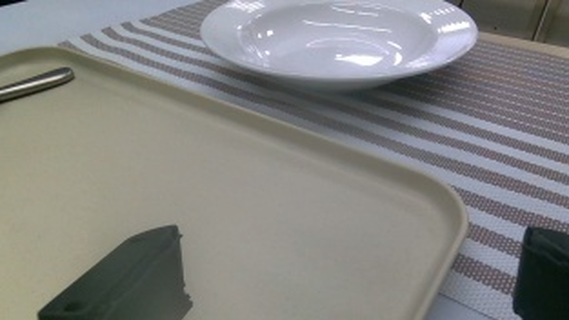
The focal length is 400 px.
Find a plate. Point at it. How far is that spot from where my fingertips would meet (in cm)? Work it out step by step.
Where the fingertips would meet: pixel (343, 240), depth ≈ 11.2 cm
Plate: pixel (324, 44), depth ≈ 34.5 cm
Forward = object depth - fingertip depth = 34.5 - 11.2 = 23.3 cm
Right of the fingertips ≈ 0.2 cm
Down from the fingertips ≈ -15.8 cm
Distance = √(forward² + right² + down²) = √(23.3² + 0.2² + (-15.8)²) = 28.2 cm
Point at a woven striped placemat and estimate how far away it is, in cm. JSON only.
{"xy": [509, 122], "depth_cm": 25.7}
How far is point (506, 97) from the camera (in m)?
0.281
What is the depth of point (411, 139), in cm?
24.3
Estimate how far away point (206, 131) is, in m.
0.248
